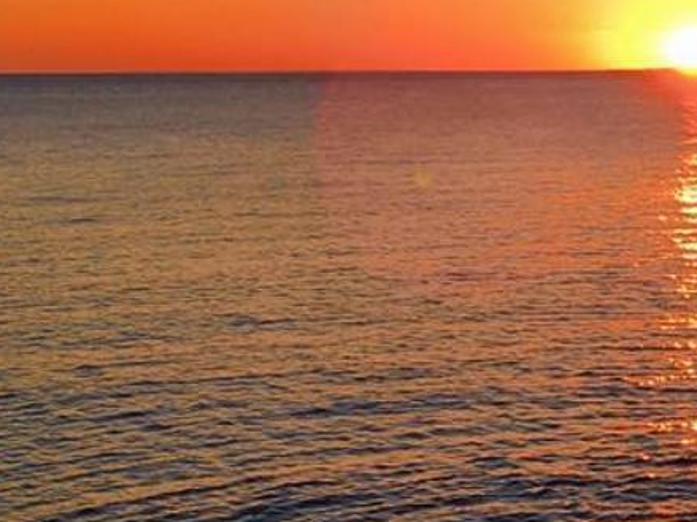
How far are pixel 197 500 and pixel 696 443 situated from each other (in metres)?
10.3

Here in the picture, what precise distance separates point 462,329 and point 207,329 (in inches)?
306

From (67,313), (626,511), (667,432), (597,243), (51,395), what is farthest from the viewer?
(597,243)

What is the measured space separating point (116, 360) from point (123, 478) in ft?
39.2

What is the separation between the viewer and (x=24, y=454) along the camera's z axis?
3245cm

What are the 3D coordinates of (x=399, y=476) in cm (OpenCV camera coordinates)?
(99, 418, 2930)

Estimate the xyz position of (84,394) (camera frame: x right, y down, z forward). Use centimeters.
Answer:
(-634, 326, 3818)

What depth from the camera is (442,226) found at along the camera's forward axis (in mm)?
75536

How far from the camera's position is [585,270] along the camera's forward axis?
57.5 metres

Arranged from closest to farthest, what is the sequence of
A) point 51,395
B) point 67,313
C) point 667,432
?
point 667,432 → point 51,395 → point 67,313

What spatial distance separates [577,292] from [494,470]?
22.8 metres

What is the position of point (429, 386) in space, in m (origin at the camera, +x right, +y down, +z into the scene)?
(1.99, 3.08, 37.08)

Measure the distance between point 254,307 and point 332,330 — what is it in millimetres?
6027

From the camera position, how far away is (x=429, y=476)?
96.0 feet

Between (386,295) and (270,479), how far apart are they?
22296mm

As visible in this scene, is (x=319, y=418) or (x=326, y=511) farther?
(x=319, y=418)

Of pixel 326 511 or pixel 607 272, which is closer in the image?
pixel 326 511

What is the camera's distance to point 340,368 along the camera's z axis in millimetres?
39502

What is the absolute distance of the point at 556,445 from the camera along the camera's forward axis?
31.4m

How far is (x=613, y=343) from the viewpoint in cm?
4199

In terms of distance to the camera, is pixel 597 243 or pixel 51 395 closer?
pixel 51 395

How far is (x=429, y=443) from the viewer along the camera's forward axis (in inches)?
1250

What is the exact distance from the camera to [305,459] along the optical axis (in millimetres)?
31025
